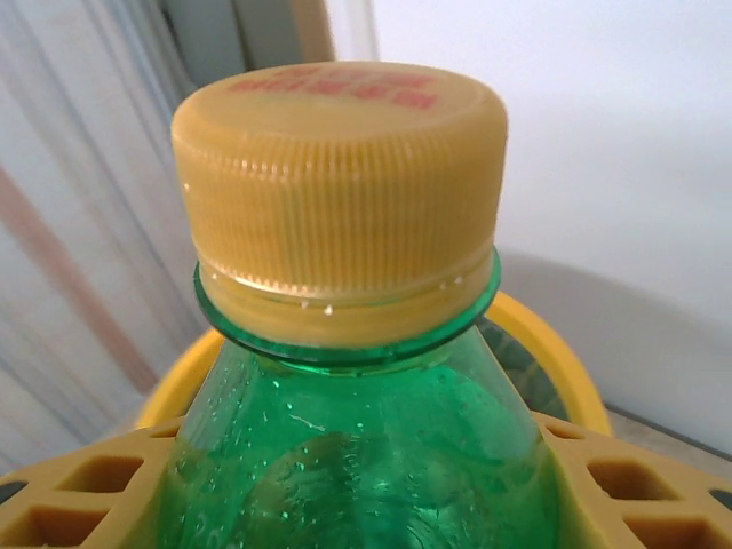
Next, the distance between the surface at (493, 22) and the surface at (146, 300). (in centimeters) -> ~62.1 centimeters
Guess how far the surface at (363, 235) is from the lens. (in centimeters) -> ~5.3 centimeters
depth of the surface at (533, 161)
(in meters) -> ~0.449 meters
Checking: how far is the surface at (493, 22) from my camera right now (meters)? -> ~0.393 meters
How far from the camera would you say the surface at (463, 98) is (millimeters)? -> ~61 millimeters
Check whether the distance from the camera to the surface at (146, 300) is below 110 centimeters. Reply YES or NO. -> YES
